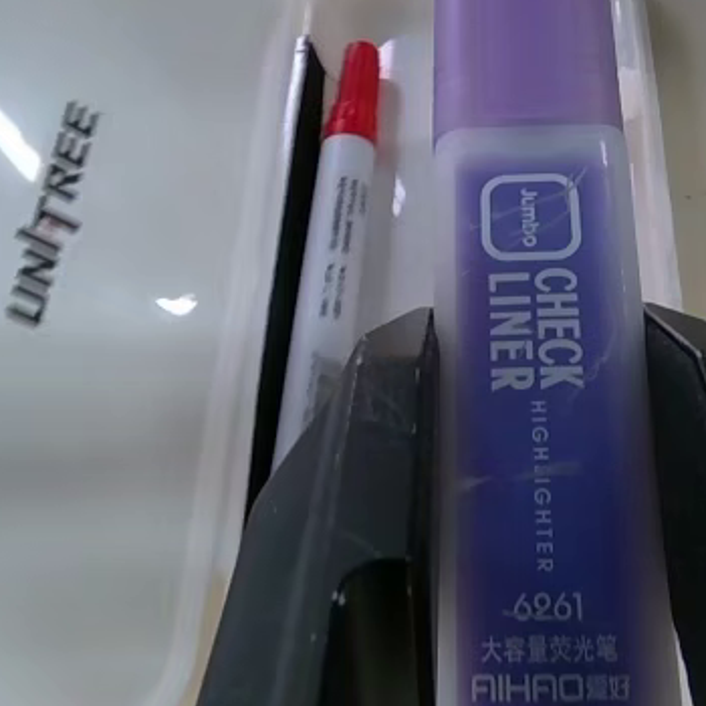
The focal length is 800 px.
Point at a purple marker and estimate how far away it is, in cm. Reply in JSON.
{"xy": [557, 636], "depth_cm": 7.5}
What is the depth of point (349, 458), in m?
0.068
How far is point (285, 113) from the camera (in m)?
0.212
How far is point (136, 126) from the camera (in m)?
0.187
